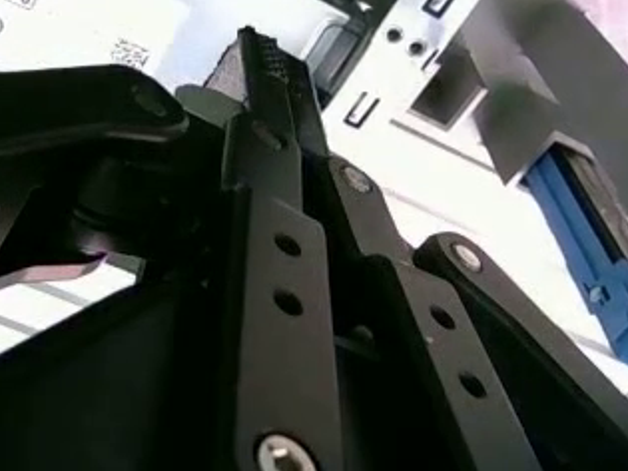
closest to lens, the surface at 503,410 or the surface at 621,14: The surface at 503,410
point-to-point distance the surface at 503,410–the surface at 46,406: 4.6 centimetres
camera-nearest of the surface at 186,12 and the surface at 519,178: The surface at 186,12
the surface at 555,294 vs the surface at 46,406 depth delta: 43.8 centimetres
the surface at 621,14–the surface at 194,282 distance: 35.0 centimetres
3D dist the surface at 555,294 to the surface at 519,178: 13.8 centimetres
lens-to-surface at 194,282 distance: 9.3 centimetres
